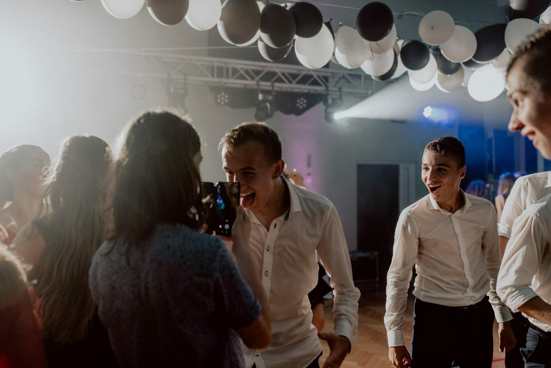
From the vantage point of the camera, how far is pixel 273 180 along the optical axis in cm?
175

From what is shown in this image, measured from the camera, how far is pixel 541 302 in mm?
1387

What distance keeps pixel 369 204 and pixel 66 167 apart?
8259mm

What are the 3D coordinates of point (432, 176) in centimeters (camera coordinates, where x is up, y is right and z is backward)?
(5, 96, -236)

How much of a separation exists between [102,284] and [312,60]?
139 inches

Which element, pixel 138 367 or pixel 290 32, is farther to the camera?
pixel 290 32

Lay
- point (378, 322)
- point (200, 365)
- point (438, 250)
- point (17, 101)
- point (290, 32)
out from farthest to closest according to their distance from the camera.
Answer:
point (17, 101) > point (378, 322) > point (290, 32) > point (438, 250) > point (200, 365)

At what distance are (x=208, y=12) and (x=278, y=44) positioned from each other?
26.3 inches

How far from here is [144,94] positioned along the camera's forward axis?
275 inches

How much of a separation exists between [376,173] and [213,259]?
28.9 ft

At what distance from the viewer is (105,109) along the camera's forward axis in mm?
7371

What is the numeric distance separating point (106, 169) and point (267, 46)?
107 inches

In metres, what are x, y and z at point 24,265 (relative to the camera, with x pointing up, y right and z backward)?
(-0.27, -0.82, -1.26)

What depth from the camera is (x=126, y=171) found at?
0.90 meters

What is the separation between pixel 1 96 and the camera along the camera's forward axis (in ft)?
20.3

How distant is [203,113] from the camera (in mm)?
8109

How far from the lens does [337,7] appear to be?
5.40 meters

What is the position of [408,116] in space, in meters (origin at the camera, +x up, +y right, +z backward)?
(1.62, 3.17, -9.20)

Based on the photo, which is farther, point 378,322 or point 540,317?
point 378,322

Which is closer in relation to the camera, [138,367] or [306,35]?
[138,367]

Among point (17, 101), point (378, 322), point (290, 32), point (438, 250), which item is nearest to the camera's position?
point (438, 250)

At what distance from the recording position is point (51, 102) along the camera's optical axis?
6.95 meters

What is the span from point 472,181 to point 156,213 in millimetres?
9206
